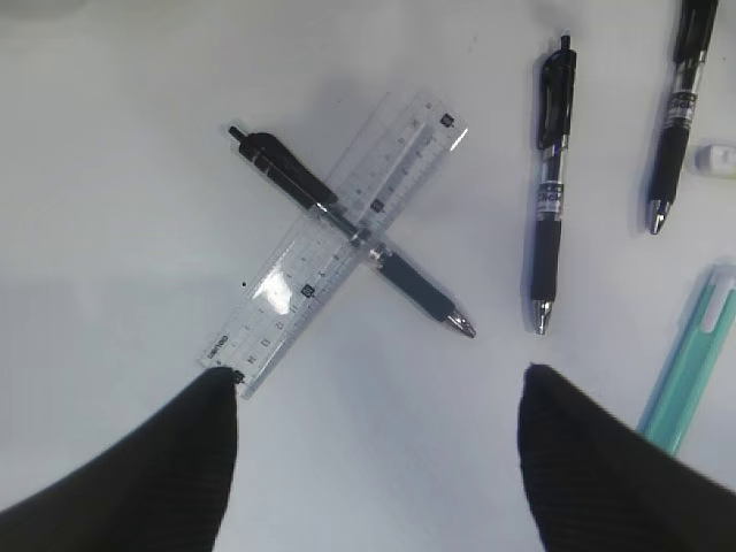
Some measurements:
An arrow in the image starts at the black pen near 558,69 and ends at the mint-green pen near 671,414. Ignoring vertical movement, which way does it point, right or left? right
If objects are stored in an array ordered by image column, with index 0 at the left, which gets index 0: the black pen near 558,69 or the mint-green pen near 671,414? the black pen
